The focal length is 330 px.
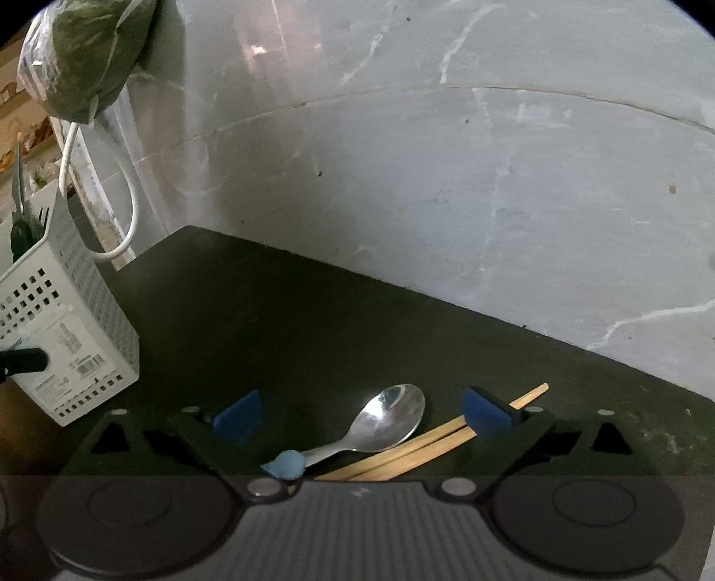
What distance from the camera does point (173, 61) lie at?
0.772ft

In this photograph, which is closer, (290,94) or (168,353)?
(290,94)

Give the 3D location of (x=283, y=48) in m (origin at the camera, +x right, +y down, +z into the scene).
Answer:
(-0.050, -0.171, 0.162)

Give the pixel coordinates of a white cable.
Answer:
[135, 216]

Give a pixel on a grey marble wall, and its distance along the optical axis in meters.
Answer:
[447,178], 0.160 meters

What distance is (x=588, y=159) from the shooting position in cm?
10.4

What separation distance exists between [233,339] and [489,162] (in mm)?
209

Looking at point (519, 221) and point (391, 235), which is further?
point (391, 235)

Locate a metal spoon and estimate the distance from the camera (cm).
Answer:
(393,415), 16.0 cm

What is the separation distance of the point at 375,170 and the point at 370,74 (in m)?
0.061

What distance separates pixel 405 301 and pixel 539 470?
17.8 cm

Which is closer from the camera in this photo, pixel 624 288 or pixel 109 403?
pixel 624 288

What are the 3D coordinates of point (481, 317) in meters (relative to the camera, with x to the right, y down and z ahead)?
(0.079, 0.004, 0.207)

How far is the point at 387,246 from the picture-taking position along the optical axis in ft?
0.733

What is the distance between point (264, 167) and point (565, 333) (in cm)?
25.9

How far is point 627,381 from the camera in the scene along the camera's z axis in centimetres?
14.3

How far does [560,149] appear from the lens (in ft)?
0.364

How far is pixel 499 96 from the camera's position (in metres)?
0.113

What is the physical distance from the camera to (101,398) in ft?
0.657

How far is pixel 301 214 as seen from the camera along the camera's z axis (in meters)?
0.265
